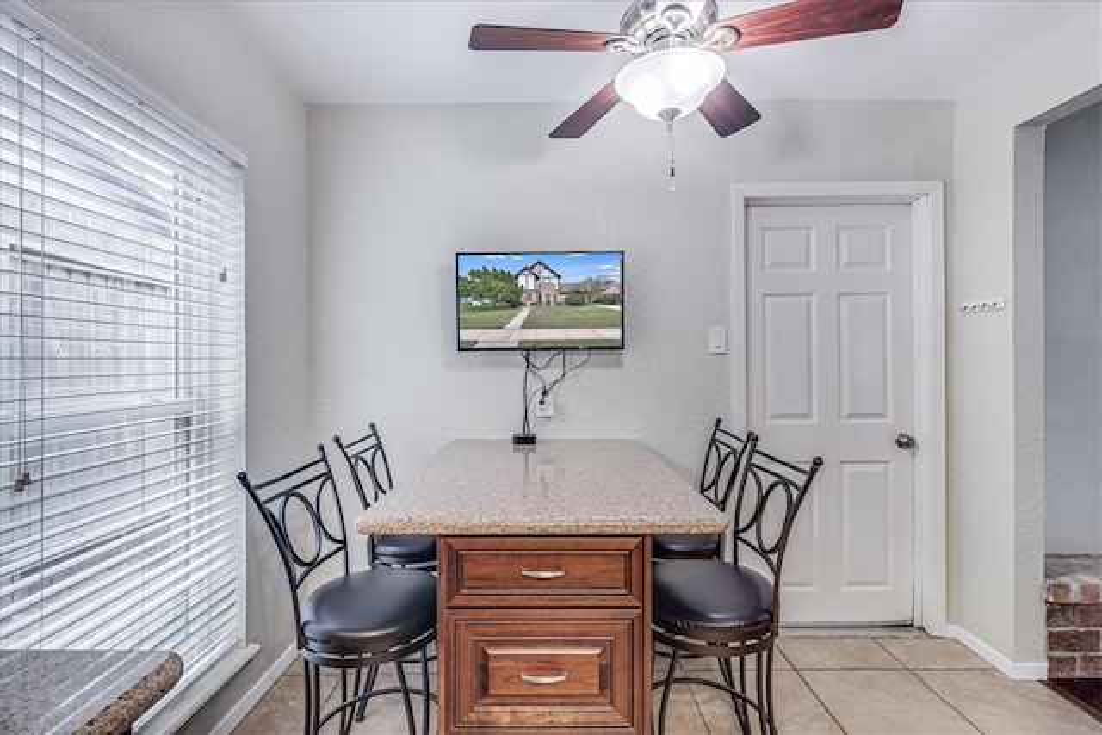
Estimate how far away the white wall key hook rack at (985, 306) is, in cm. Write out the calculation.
Endpoints: (957, 311), (1006, 302)
Real size ≈ 20.9 cm
Size in the image = √((1006 − 957)² + (311 − 302)²) = 50 px
Focal length ≈ 530 px
Distance = focal length × real size / size in the image = 530 × 20.9 / 50 = 221.5 cm
